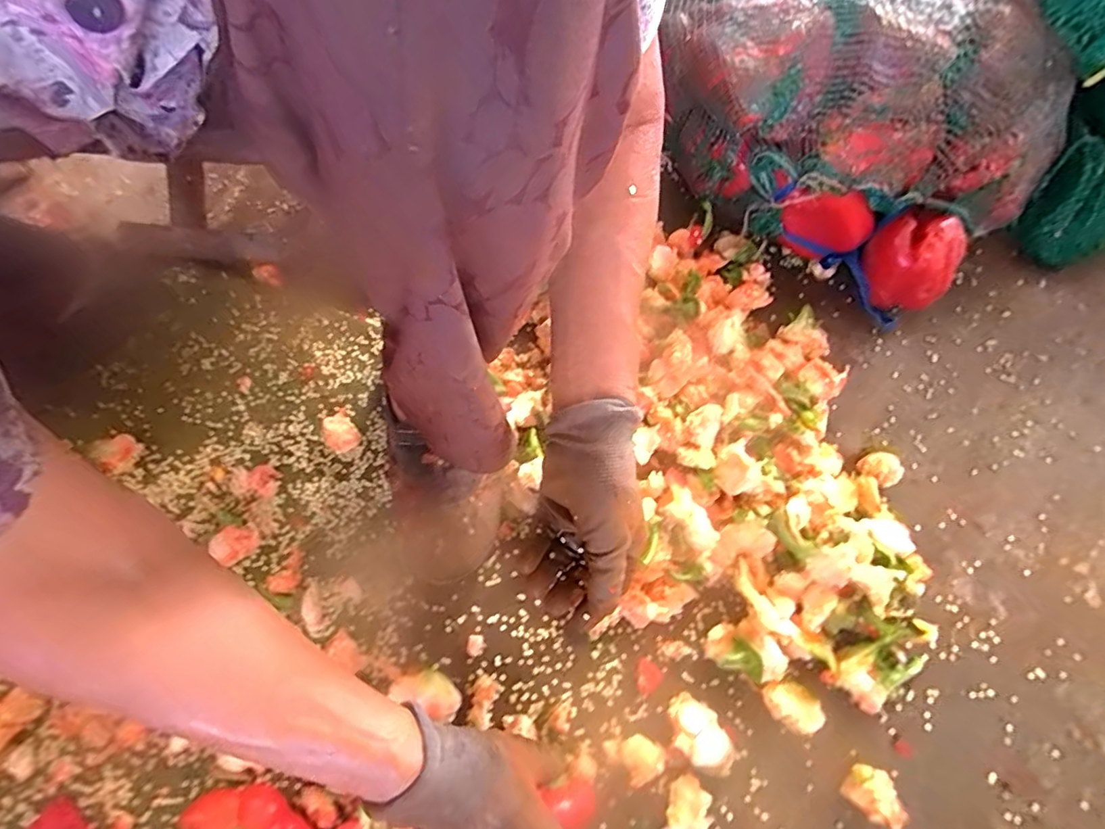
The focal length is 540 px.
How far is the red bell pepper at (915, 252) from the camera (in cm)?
52.7
